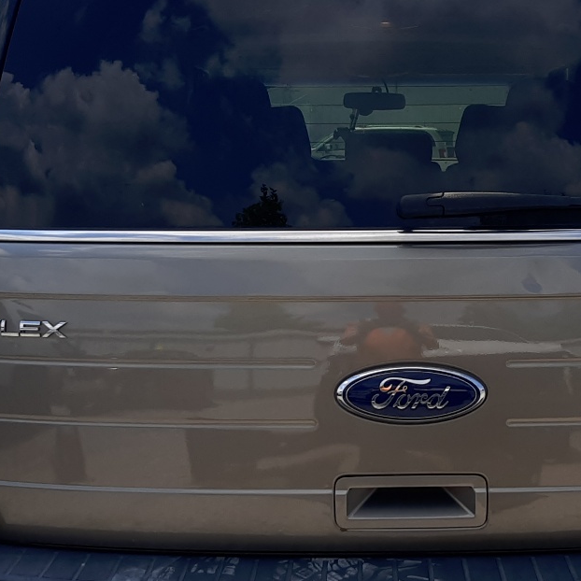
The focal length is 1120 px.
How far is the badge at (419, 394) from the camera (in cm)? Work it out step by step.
Opposite edges: (335, 394), (485, 394)
Real size ~ 22.5 cm
Size in pixels = 485 - 335 = 150 px
Distance from the camera = focal length * real size / size in pixels = 1120 * 22.5 / 150 = 168.0 cm
